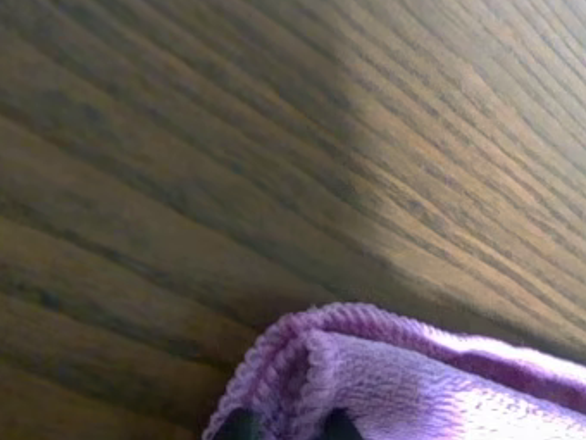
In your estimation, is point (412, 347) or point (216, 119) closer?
point (216, 119)

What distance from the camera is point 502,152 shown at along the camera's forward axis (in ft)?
0.511

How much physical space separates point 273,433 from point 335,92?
0.069 m

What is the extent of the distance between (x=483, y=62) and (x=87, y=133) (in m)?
0.108

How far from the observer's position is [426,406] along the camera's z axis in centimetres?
11.6

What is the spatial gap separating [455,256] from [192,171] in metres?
0.077

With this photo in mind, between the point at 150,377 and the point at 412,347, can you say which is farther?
the point at 412,347

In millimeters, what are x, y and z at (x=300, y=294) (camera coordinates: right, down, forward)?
(1, 15, 113)

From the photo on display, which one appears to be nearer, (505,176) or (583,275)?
(505,176)

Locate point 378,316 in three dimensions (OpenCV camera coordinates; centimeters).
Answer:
(1.8, 2.1, 12.2)

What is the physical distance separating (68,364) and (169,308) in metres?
0.019

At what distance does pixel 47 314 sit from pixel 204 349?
28mm

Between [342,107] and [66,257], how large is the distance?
0.209 ft

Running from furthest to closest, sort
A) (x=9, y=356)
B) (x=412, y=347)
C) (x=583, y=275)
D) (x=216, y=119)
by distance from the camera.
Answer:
(x=583, y=275)
(x=412, y=347)
(x=216, y=119)
(x=9, y=356)

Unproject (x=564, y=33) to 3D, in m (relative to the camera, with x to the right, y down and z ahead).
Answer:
(0.084, -0.058, 0.176)

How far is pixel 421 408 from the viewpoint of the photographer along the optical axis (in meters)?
0.116

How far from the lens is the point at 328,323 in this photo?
11.2 centimetres

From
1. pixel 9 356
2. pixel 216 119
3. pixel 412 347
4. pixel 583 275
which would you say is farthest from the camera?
pixel 583 275

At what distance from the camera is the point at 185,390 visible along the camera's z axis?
0.097m

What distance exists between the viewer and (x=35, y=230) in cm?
8.2

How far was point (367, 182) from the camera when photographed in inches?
4.89

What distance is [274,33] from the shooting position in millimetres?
108

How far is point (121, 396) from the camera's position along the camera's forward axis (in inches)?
3.54
